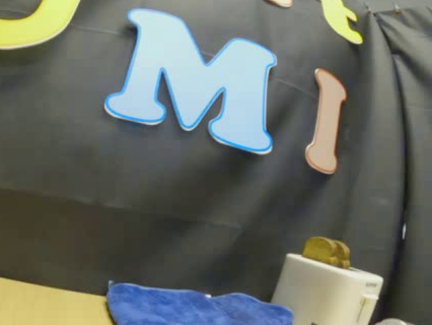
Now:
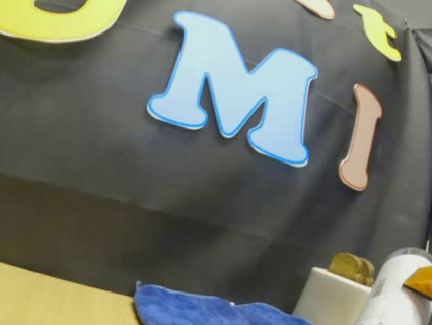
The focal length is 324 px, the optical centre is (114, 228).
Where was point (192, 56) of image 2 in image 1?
[147, 52]
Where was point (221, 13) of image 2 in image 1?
[176, 8]
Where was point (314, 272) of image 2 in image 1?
[289, 258]
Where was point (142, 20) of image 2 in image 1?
[97, 20]
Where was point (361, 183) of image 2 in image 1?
[330, 166]
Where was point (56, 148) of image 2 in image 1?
[17, 154]
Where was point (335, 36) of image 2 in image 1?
[293, 22]
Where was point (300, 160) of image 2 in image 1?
[264, 148]
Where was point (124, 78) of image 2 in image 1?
[81, 79]
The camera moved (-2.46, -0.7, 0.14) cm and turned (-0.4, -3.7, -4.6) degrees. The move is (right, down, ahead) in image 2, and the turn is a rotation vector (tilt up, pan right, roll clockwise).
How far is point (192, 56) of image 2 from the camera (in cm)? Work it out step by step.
Match in image 1: (147, 52)
Lens distortion: too large to triangulate
Depth by eye ≈ 61.1 cm
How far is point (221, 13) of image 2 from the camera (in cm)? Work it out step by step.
Match in image 1: (176, 8)
Lens distortion: too large to triangulate
Depth by eye ≈ 60.4 cm
